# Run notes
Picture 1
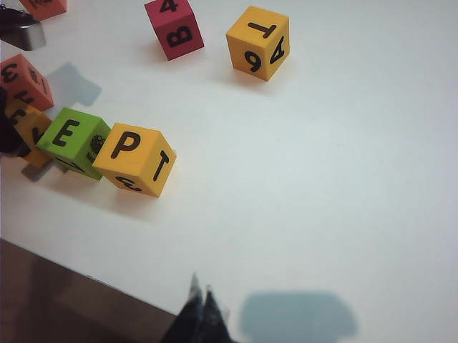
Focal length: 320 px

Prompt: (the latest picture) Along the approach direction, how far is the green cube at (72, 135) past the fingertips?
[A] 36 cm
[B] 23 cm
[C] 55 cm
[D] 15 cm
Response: [B] 23 cm

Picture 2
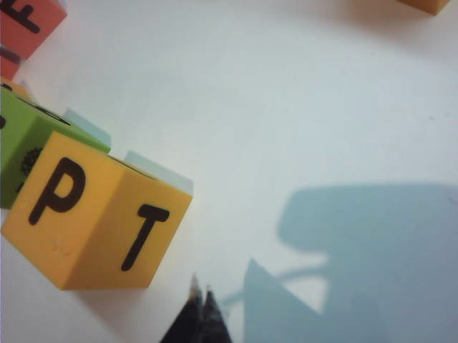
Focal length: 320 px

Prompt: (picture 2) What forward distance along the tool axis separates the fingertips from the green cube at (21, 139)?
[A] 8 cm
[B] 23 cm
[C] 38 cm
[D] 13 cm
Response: [A] 8 cm

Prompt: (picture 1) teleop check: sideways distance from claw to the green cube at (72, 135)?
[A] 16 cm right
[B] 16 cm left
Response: [B] 16 cm left

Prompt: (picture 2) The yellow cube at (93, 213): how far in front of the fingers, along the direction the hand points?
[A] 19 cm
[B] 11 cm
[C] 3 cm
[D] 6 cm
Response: [C] 3 cm

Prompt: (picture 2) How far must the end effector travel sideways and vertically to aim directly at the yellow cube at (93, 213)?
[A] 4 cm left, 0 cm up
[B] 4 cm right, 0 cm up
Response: [A] 4 cm left, 0 cm up

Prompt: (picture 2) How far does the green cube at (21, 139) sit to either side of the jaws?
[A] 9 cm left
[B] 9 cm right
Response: [A] 9 cm left

